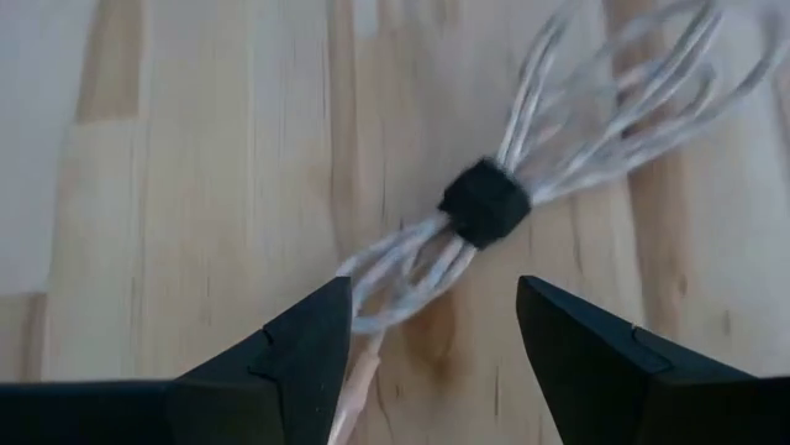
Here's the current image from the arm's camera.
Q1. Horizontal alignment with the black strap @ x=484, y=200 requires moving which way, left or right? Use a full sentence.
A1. The black strap @ x=484, y=200 lies to the gripper's right.

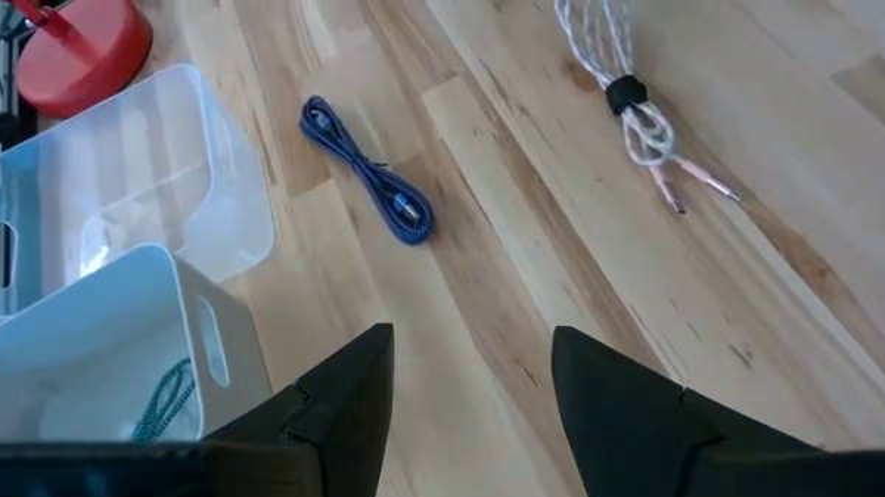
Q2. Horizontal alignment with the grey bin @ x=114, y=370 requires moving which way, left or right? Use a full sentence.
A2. The grey bin @ x=114, y=370 lies to the gripper's left.

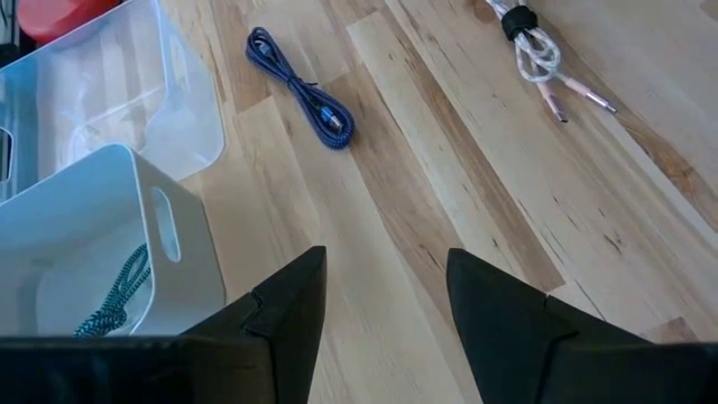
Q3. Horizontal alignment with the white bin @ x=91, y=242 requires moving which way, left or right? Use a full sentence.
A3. The white bin @ x=91, y=242 lies to the gripper's left.

